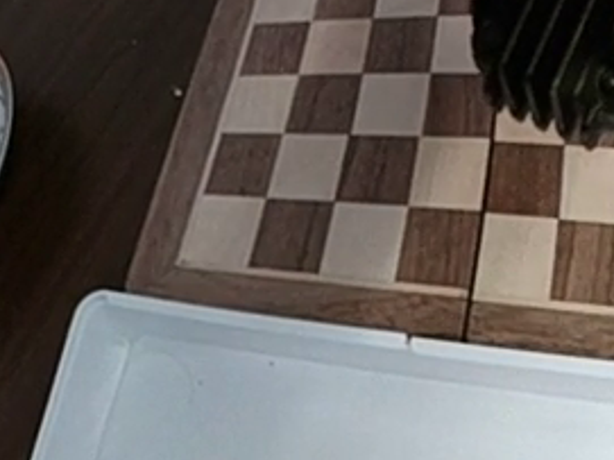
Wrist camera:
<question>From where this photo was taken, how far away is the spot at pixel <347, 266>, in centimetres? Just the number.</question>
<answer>29</answer>
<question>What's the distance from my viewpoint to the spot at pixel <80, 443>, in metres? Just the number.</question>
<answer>0.30</answer>
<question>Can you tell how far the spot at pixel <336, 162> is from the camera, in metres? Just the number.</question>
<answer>0.31</answer>
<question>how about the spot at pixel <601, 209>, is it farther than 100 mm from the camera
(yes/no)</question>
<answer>Yes.</answer>
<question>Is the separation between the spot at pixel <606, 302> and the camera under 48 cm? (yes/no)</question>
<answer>Yes.</answer>
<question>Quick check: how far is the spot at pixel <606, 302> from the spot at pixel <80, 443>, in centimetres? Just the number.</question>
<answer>21</answer>
